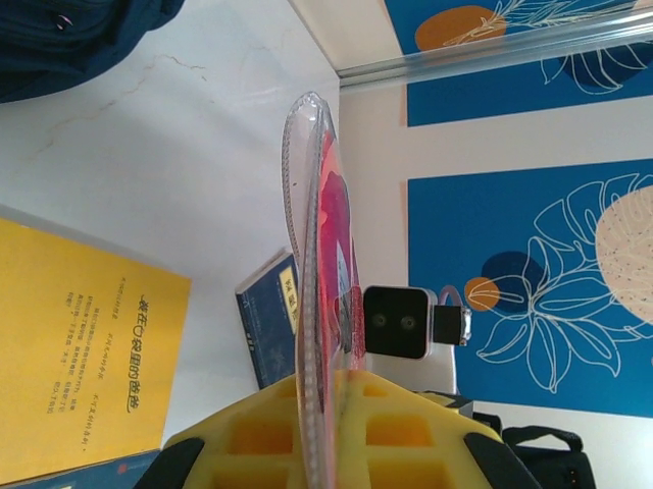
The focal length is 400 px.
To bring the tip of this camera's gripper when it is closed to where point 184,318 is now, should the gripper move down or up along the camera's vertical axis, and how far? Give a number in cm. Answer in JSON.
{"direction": "down", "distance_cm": 3.1}

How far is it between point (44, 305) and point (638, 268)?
787mm

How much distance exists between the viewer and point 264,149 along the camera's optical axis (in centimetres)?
52.9

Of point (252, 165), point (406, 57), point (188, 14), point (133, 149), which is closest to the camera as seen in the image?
point (133, 149)

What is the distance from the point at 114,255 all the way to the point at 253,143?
257 millimetres

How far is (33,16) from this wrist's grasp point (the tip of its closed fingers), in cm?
24.0

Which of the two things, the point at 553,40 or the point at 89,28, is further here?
the point at 553,40

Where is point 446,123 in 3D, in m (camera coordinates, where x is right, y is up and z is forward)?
(0.238, 0.240, 0.799)

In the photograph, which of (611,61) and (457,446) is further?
(611,61)

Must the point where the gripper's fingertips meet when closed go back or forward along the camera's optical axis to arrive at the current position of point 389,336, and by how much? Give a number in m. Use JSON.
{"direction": "forward", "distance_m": 0.145}

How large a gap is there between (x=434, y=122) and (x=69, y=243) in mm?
712

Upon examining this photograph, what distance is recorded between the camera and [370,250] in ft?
2.664

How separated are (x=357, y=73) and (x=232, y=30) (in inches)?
17.25

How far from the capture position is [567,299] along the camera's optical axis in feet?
2.215

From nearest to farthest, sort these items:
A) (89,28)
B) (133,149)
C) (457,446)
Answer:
(457,446) < (89,28) < (133,149)

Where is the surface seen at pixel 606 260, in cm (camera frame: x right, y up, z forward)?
(46.6, -2.7, 66.2)

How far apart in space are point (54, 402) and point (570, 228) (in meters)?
0.751

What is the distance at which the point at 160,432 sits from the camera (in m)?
0.327

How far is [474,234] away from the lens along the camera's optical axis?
2.456 feet

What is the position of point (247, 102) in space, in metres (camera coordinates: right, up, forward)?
(-0.098, 0.174, 0.492)

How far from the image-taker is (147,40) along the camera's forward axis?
0.345 m

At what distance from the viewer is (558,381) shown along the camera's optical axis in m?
0.661

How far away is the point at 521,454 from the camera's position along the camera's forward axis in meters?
0.251

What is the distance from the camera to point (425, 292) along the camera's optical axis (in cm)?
23.5

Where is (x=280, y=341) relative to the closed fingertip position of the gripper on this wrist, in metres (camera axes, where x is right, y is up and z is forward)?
(-0.063, -0.094, 0.434)

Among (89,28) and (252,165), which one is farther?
(252,165)

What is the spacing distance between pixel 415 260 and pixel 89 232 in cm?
60.2
